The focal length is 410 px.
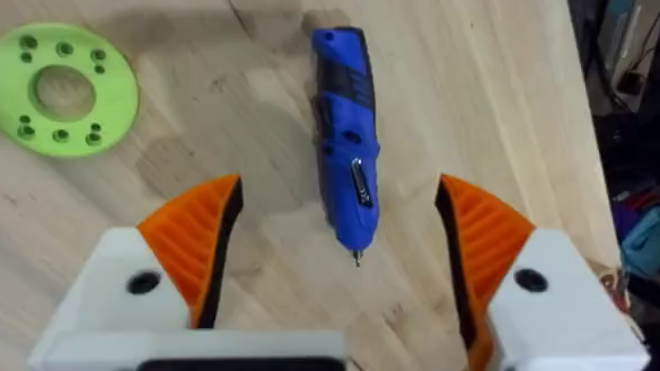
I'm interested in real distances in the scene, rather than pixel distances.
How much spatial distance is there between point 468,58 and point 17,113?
35.0 centimetres

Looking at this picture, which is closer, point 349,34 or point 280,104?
point 349,34

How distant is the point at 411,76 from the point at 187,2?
0.192 metres

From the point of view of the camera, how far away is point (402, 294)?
494mm

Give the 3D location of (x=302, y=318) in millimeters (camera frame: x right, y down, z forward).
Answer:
(-29, 142, 444)

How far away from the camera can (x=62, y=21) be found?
244mm

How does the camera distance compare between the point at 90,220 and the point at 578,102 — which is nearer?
the point at 90,220

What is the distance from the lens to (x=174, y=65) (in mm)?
281

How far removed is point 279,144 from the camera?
0.341 metres

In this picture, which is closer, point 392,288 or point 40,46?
point 40,46

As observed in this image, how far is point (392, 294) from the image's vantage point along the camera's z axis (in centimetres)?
48.6

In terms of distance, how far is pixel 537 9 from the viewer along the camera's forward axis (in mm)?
388

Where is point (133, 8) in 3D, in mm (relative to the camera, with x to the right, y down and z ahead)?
(-124, -112, 257)

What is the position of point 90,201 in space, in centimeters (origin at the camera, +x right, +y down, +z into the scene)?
(-17.4, 1.1, 30.0)

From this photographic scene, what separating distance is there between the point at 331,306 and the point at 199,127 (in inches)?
9.72

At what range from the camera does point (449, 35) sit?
1.183ft

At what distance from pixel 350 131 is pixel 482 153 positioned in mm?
214

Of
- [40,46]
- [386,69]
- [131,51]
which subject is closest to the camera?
[40,46]

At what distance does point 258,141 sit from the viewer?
33.2 cm

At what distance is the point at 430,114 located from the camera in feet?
1.281

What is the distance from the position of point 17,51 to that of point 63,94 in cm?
3.3

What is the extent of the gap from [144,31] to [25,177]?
0.128 metres

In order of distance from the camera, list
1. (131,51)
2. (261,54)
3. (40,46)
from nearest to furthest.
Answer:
(40,46)
(131,51)
(261,54)
